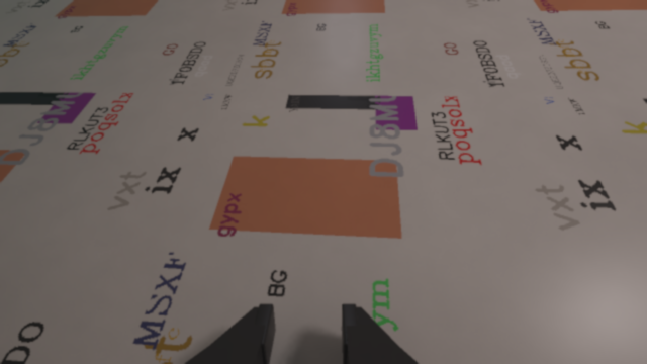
distance from camera to the spot at pixel column 2, row 104?
Looks like 278 millimeters.

Estimate the camera's range to the spot at pixel column 153, row 100.
About 271 millimeters.

What is the depth value of the spot at pixel column 226, row 94?
Close to 272 millimeters.

